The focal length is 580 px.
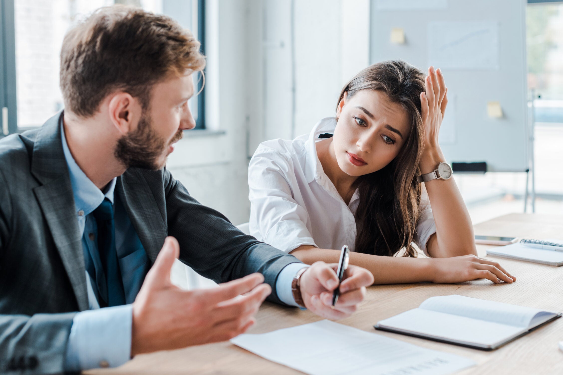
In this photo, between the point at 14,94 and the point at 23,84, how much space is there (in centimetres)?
15

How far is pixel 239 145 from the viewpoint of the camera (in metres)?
3.85

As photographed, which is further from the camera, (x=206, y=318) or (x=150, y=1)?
(x=150, y=1)

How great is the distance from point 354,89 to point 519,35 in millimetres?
1611

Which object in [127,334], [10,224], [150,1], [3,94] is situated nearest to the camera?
[127,334]

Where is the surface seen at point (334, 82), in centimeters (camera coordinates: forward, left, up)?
(362, -33, 66)

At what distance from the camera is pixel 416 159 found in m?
1.66

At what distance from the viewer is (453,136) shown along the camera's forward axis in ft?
9.83

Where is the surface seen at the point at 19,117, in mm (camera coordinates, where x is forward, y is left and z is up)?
(2713, 1226, 327)

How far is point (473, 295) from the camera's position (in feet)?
4.13

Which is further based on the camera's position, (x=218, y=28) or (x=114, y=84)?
(x=218, y=28)

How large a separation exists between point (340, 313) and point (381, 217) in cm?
72

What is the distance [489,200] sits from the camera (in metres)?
3.83

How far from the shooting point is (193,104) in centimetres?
368

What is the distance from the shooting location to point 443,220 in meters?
1.61

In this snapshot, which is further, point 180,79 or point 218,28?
point 218,28

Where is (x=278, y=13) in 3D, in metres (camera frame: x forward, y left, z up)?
(3.73, 0.02, 1.13)

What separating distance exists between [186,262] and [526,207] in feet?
8.07

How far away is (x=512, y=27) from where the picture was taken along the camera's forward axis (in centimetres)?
288

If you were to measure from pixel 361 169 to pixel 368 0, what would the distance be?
6.70 feet

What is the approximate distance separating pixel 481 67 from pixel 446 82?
7.1 inches

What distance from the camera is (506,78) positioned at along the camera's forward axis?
291cm

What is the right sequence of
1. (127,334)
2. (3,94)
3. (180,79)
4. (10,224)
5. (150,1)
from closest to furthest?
(127,334) < (10,224) < (180,79) < (3,94) < (150,1)
